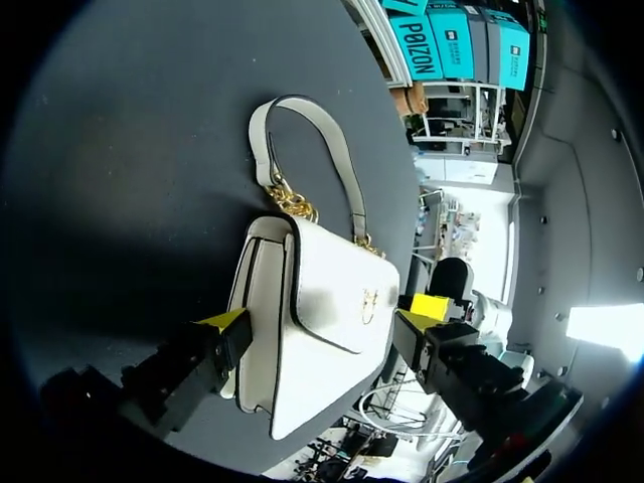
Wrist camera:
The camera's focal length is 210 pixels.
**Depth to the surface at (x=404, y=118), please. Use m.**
Approximately 3.10 metres.

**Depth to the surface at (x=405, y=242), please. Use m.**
Approximately 0.54 metres.

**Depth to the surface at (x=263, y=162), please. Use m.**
Approximately 0.12 metres.

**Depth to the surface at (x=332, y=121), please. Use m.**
Approximately 0.16 metres.

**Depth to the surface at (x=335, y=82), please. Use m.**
Approximately 0.18 metres.

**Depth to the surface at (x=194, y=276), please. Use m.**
Approximately 0.10 metres.

